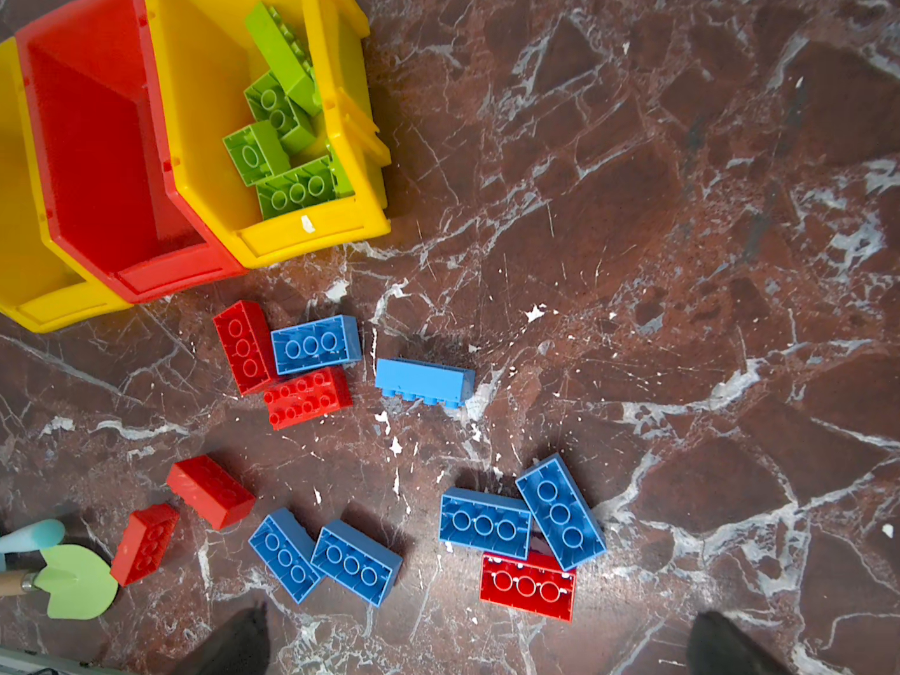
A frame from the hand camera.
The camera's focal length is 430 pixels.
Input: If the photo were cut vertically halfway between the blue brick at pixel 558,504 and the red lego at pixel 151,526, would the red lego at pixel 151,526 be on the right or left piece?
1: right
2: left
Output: 2
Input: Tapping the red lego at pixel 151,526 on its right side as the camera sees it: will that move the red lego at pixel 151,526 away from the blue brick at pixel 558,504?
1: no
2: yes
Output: 2
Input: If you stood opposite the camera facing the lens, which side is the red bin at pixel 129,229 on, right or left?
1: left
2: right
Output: 2
